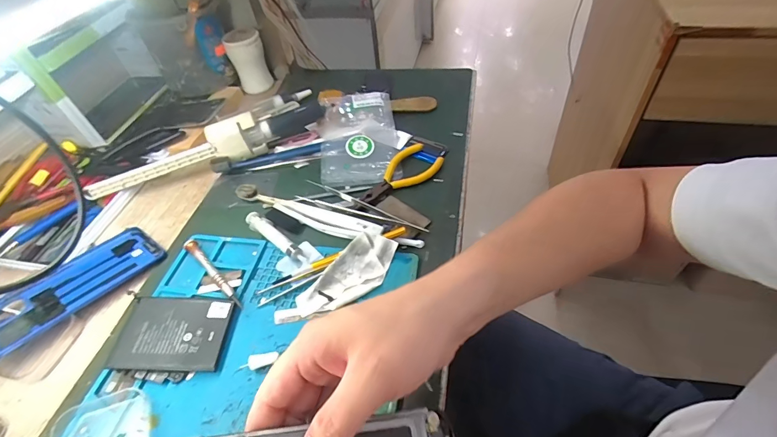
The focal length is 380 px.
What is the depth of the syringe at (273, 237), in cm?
39.1
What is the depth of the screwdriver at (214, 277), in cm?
37.2
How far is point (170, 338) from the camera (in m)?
0.32
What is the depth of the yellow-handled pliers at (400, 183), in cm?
43.2
